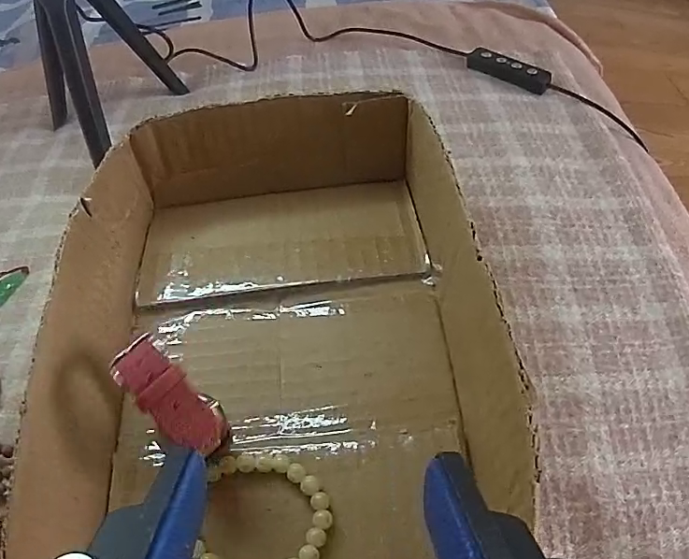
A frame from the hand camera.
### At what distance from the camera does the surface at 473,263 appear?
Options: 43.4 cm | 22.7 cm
22.7 cm

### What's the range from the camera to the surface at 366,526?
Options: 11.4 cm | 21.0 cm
21.0 cm

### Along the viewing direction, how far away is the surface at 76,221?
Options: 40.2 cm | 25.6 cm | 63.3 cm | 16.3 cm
25.6 cm

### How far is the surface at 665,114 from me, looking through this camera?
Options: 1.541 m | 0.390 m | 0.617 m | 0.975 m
0.975 m

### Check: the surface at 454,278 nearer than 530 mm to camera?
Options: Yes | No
Yes

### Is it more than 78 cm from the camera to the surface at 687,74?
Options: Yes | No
Yes

